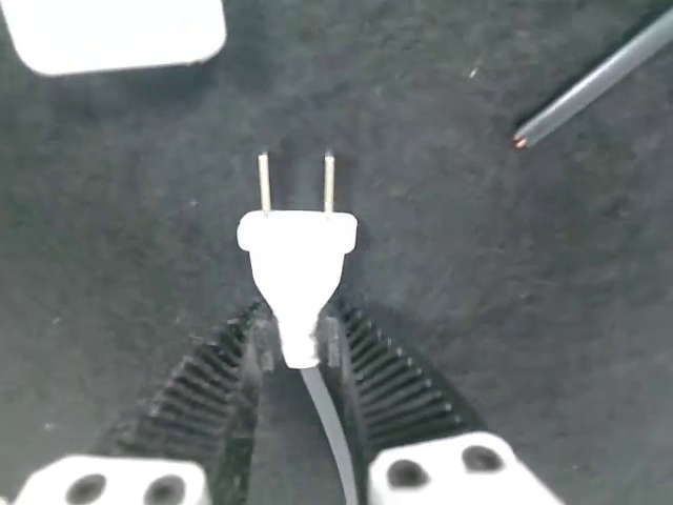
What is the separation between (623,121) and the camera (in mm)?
95

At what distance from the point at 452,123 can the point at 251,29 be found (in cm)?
4.2

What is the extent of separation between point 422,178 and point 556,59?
0.03 metres

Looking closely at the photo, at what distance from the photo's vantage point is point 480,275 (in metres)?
0.11

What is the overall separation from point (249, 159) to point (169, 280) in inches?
1.42

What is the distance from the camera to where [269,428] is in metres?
0.13

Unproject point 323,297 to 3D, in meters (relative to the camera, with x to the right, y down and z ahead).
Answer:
(-0.002, 0.012, 0.109)

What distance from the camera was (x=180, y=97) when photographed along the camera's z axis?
93mm

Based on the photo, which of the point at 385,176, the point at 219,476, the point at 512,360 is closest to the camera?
the point at 219,476

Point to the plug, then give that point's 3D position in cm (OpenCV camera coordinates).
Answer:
(298, 258), at (-0.7, 0.3, 10.4)

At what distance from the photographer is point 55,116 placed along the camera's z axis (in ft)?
0.31

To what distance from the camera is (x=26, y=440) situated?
136mm

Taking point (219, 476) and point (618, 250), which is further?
point (618, 250)

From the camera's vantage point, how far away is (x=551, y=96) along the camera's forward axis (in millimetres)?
93

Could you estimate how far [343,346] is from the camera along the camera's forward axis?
4.18 inches

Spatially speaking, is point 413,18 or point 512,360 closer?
point 413,18

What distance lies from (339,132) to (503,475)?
0.07m

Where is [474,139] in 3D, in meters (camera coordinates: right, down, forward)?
(0.029, -0.022, 0.097)
